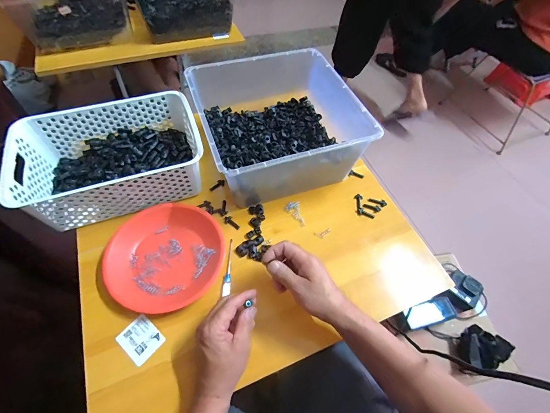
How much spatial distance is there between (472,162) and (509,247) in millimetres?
484

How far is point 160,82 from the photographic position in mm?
1252

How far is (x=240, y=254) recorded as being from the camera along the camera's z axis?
520mm

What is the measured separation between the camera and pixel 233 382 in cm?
37.3

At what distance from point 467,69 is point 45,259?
208.4cm

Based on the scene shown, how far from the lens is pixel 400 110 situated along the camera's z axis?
142.7 centimetres

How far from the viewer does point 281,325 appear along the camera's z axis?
476 millimetres

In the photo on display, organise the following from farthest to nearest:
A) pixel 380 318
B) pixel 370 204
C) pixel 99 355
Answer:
pixel 370 204, pixel 380 318, pixel 99 355

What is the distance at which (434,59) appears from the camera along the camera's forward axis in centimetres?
139.2

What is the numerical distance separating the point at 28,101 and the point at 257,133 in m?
1.297

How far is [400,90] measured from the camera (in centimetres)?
165.4

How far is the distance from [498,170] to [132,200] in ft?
4.855

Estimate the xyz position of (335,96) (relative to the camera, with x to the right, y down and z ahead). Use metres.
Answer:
(0.127, -0.232, 0.614)

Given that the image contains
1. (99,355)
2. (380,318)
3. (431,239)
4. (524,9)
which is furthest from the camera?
(431,239)

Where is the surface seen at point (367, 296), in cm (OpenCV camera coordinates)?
(16.8, 16.4, 52.7)

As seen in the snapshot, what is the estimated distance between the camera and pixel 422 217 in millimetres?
1662

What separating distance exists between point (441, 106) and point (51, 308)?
5.969 feet

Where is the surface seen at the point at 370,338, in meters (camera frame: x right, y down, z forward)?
(0.125, 0.171, 0.378)

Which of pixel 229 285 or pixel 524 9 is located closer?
pixel 229 285

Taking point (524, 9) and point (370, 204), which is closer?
point (370, 204)

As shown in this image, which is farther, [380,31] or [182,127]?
[380,31]

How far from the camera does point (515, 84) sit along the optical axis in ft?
4.796

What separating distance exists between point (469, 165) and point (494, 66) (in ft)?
1.809
